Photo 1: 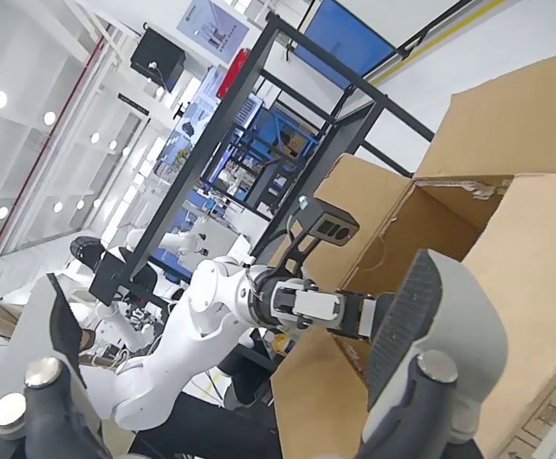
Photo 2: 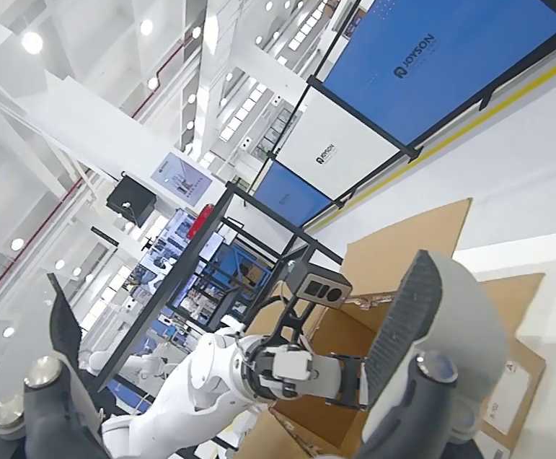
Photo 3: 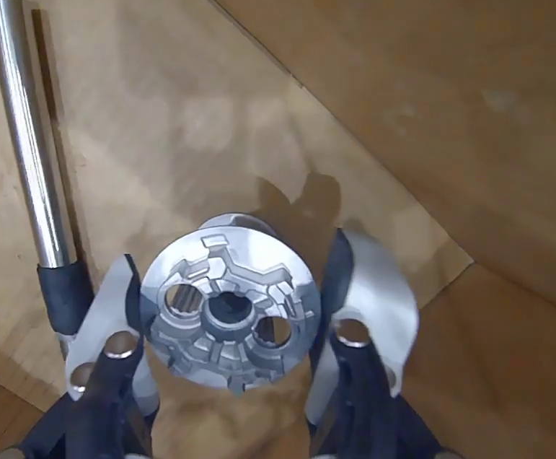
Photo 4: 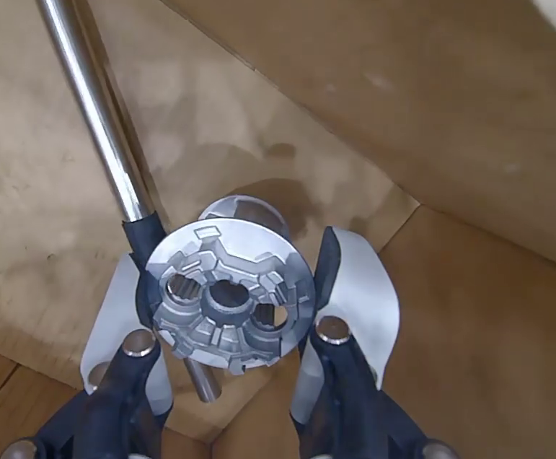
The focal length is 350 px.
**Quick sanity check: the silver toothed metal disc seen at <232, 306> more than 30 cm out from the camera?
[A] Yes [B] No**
[B] No

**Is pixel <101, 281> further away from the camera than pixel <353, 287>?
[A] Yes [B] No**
[A] Yes

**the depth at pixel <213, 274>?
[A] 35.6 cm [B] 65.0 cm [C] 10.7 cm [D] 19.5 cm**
[C] 10.7 cm

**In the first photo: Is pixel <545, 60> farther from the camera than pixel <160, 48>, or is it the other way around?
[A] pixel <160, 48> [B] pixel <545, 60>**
[A] pixel <160, 48>

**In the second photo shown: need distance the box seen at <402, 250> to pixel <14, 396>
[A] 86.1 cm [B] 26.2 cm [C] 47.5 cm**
[C] 47.5 cm

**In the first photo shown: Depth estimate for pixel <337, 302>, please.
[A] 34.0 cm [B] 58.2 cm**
[A] 34.0 cm

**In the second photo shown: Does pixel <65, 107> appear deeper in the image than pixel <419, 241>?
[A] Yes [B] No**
[A] Yes

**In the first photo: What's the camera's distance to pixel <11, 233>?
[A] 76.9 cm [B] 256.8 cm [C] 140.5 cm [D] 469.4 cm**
[D] 469.4 cm

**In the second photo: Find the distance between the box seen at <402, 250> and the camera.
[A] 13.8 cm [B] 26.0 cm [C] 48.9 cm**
[C] 48.9 cm

